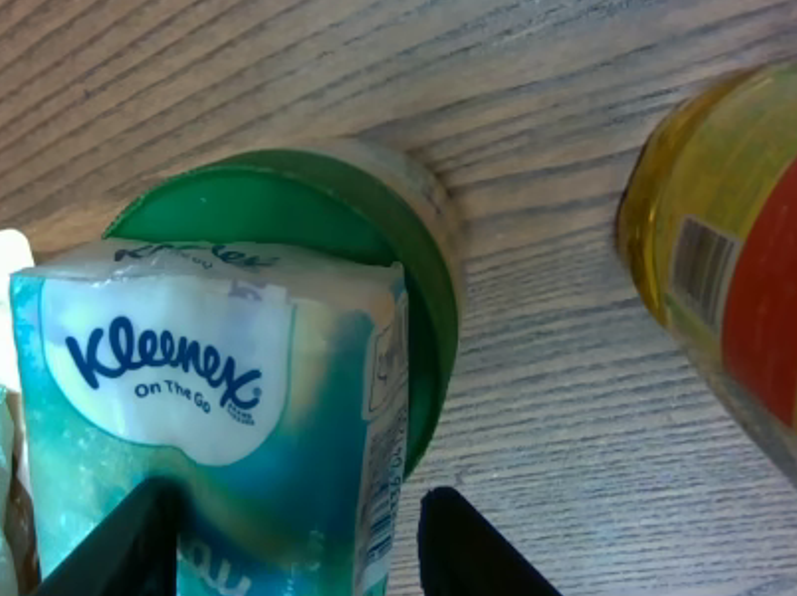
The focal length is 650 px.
The horizontal offset in the image from the tool tip to the teal plastic Kleenex tissue pack near 217,375 is 12 mm to the left.
The yellow Vim bottle near 790,244 lies roughly 73 mm from the fingertips.
